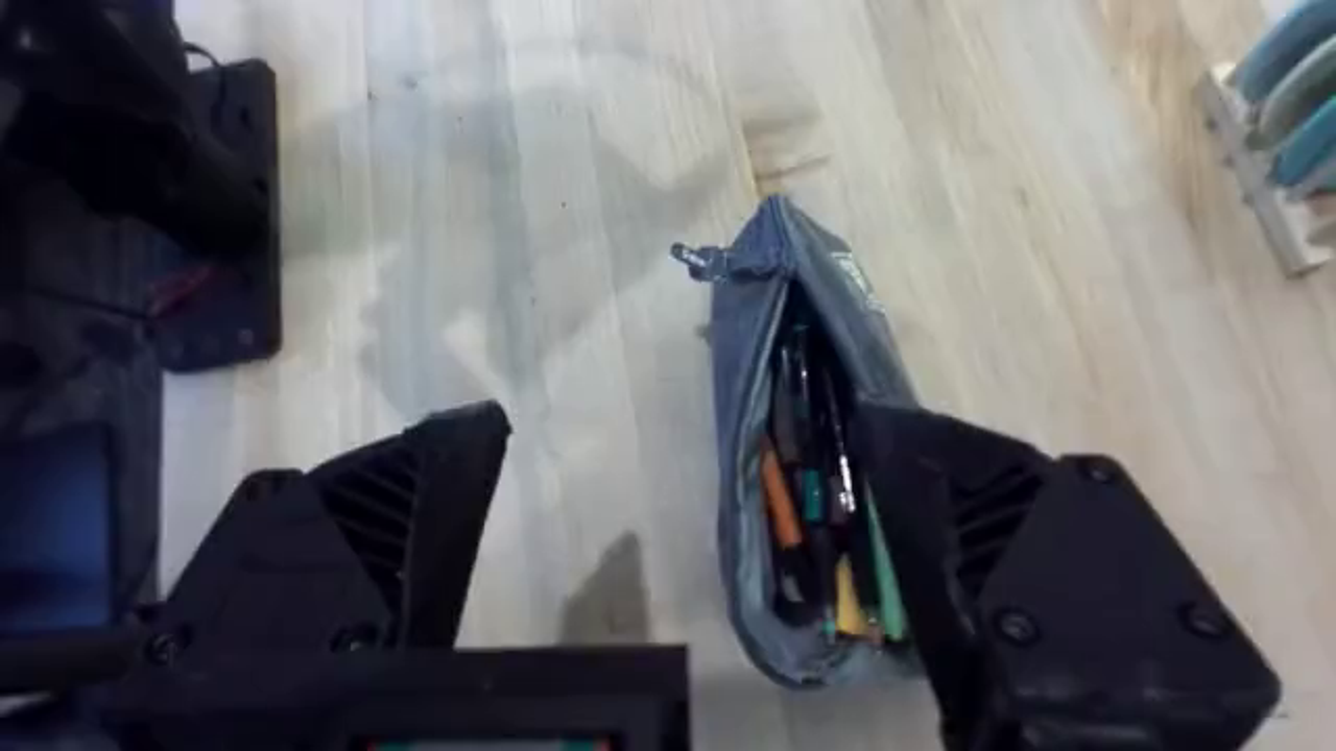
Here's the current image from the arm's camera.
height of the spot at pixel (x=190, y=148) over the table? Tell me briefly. Its height is 87mm.
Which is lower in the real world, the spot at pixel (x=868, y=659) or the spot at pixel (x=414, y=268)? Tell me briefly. The spot at pixel (x=414, y=268) is lower.
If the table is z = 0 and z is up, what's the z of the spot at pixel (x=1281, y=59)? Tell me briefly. It's 58mm up.
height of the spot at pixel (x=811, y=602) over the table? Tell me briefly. Its height is 29mm.
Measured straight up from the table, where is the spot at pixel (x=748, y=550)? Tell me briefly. It's 86mm up.
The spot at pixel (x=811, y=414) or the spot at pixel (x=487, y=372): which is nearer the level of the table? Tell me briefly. It's the spot at pixel (x=487, y=372).
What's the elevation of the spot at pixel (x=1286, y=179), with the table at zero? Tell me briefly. It's 24mm up.
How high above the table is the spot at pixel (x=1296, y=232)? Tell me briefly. It's 16mm up.
